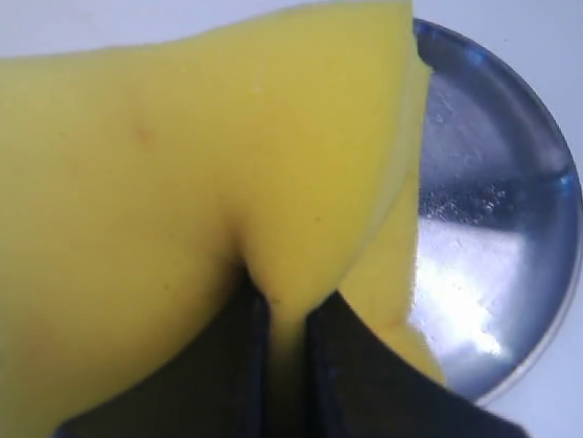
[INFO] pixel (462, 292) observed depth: 0.300 meters
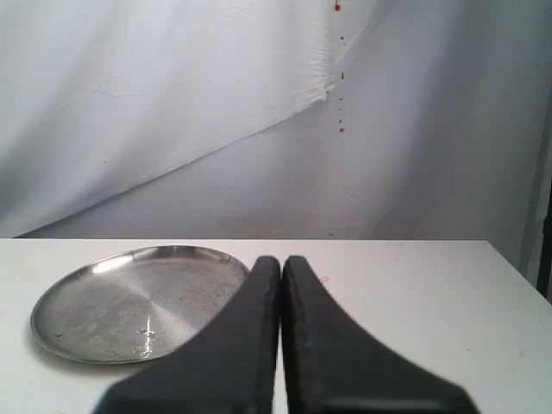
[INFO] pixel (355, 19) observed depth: 0.832 meters
